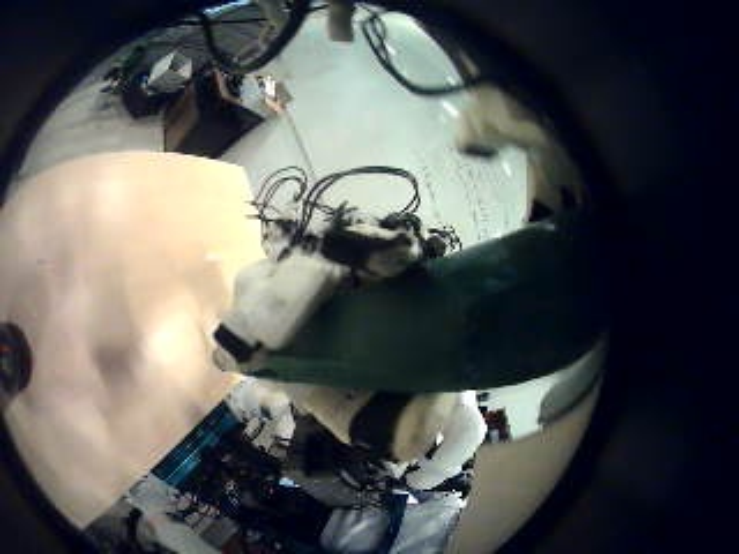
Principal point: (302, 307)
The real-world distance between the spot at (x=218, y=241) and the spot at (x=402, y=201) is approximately 0.94m.
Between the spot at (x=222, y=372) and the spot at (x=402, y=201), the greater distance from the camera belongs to the spot at (x=402, y=201).
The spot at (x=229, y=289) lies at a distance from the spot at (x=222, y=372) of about 0.25m.
